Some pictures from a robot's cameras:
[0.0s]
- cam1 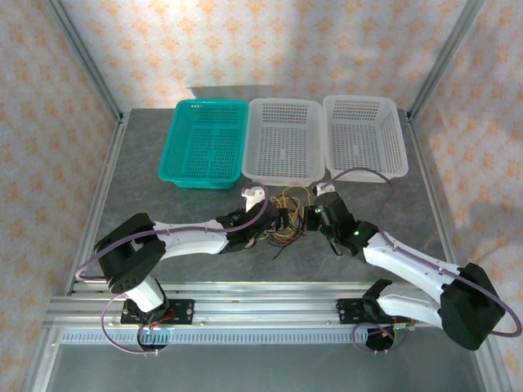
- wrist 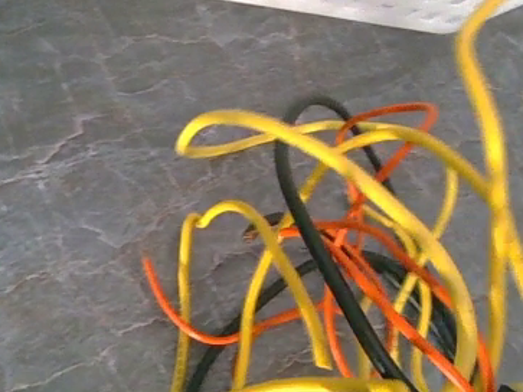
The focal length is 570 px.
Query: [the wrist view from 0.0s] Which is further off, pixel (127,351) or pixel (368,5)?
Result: pixel (368,5)
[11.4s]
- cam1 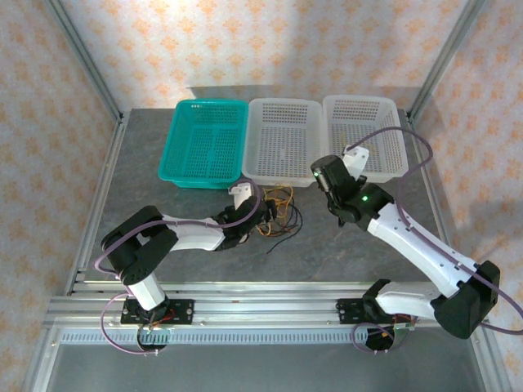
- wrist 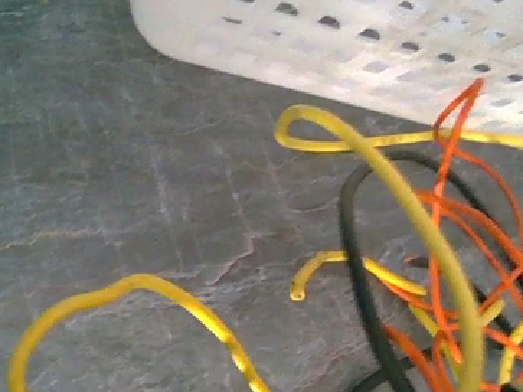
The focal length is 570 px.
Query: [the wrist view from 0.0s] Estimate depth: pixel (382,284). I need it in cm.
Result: 19.1
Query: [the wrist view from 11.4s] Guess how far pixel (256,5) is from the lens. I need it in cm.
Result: 12.6
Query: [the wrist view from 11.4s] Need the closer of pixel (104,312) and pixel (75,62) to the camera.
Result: pixel (104,312)
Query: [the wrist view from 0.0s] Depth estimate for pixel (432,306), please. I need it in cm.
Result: 19.0
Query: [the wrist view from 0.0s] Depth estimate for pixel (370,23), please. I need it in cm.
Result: 23.2
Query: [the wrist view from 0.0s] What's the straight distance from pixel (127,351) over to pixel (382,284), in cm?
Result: 8.6
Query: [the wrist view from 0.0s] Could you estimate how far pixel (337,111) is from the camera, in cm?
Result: 20.9
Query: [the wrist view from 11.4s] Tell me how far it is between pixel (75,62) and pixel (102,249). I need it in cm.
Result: 5.5
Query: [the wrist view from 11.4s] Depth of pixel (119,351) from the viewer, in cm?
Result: 13.0
